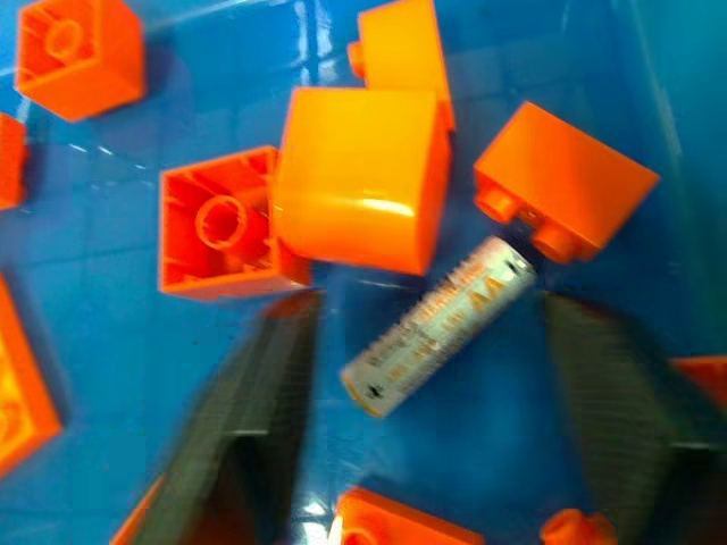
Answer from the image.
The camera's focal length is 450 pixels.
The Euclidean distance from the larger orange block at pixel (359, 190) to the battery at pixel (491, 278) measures 3.5 centimetres.
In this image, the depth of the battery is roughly 9.8 centimetres.
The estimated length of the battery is 4.9 centimetres.
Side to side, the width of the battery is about 1.3 centimetres.
